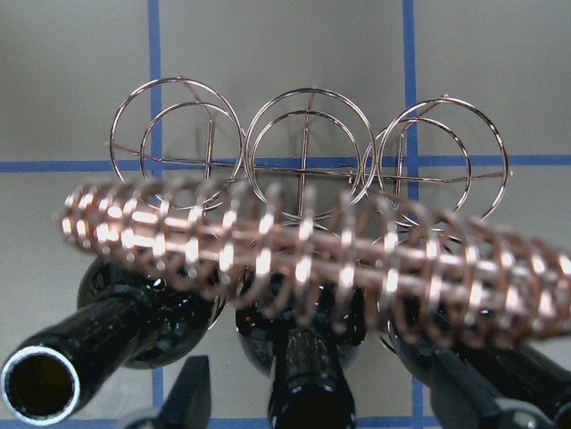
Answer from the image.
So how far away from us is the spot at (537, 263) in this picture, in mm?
Roughly 64 millimeters.

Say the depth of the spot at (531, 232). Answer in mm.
I'd say 380 millimeters.

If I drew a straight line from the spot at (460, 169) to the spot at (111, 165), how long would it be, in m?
Roughly 0.323 meters.

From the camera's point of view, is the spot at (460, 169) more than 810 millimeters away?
Nope.

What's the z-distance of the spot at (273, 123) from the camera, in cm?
It's 37.7 centimeters away.

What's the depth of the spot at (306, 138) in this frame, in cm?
Its depth is about 37.9 centimeters.

